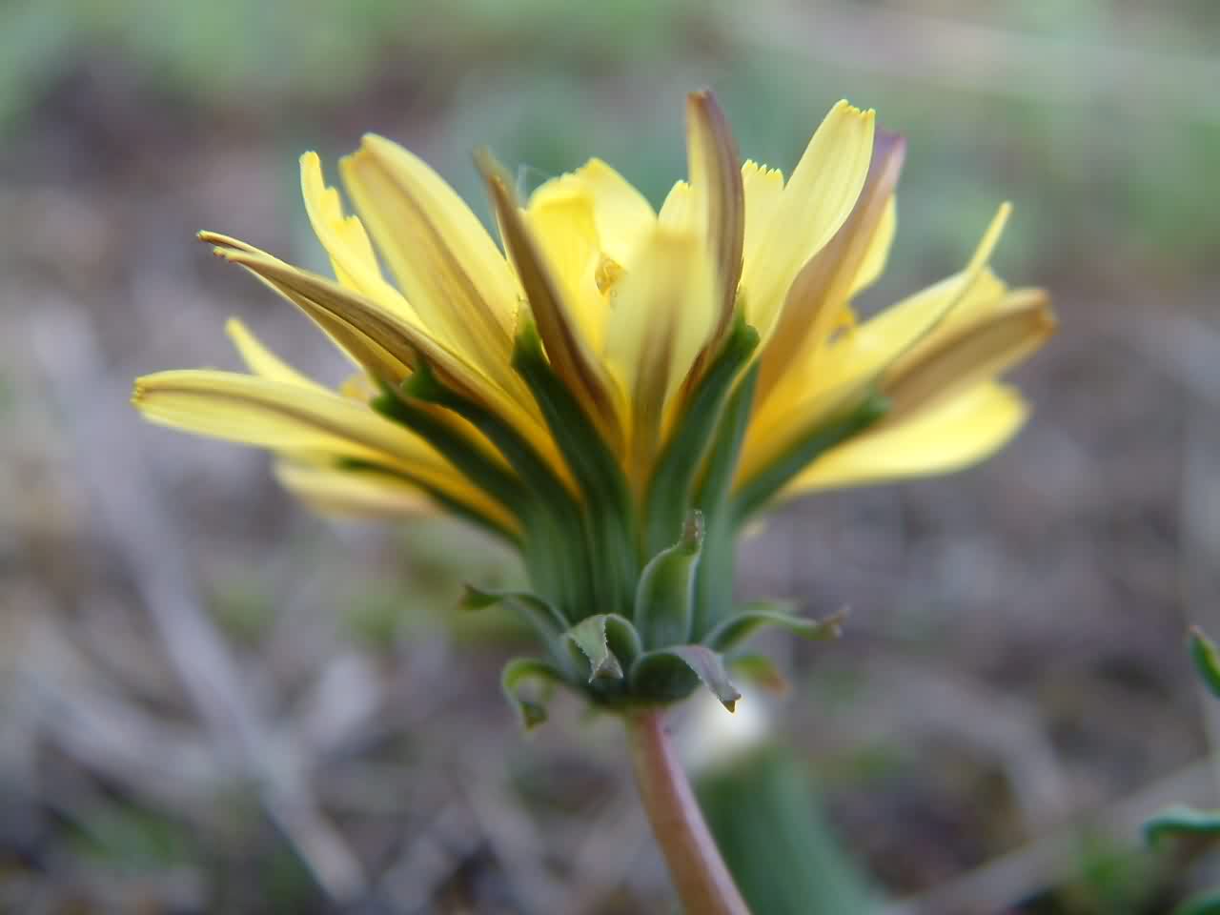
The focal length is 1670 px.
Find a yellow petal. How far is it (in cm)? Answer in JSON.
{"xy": [275, 416], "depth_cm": 6.3}
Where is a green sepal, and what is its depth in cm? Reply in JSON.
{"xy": [586, 474], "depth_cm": 6.4}
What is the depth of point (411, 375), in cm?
6.1
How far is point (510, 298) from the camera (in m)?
0.060
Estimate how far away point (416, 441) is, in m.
0.066
